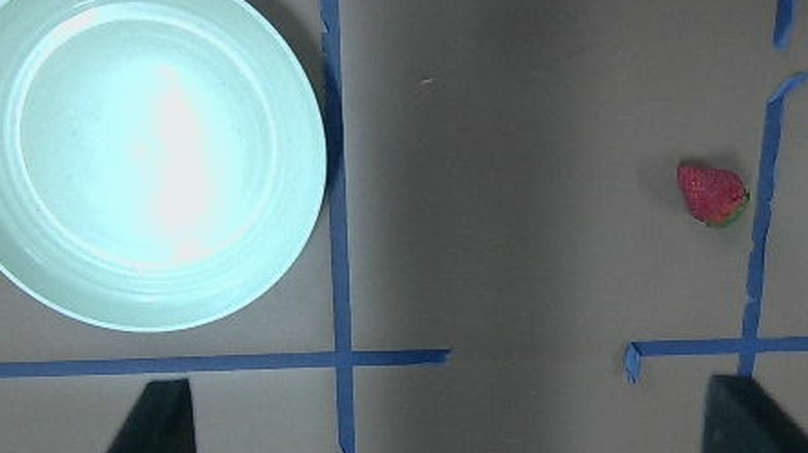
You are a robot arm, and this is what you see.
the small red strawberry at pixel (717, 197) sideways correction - Right: 158 mm
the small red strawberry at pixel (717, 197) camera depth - 452 mm
